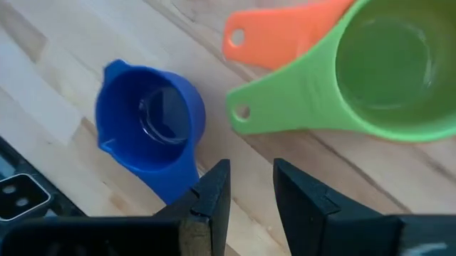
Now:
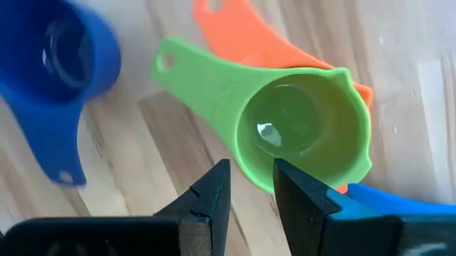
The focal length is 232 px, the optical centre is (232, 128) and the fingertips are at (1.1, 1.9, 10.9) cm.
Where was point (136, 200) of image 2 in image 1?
[275, 224]
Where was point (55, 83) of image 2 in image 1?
[162, 147]
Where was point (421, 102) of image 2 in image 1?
out of view
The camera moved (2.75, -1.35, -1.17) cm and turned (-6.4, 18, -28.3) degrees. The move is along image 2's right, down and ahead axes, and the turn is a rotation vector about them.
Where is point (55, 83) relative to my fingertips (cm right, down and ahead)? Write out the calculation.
In image 1: (162, 147)
Lens distortion: small, but the point shifts too little to triangulate reliably
Depth by eye ≈ 17.6 cm
Right of the camera ≈ -13.6 cm
Down from the camera ≈ -3.5 cm
Offset = (right, down, depth) - fingertips = (-13.6, -3.5, 17.6) - (1.1, 1.9, 10.9) = (-14.7, -5.4, 6.7) cm
Between the fingers? no
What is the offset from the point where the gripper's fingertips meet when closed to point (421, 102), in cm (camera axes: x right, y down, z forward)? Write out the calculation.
In image 1: out of view, so can't triangulate
Depth by eye ≈ 18.6 cm
Right of the camera ≈ 15.4 cm
Down from the camera ≈ -2.2 cm
Offset = (right, down, depth) - fingertips = (15.4, -2.2, 18.6) - (1.1, 1.9, 10.9) = (14.3, -4.1, 7.7) cm
Between the fingers? no
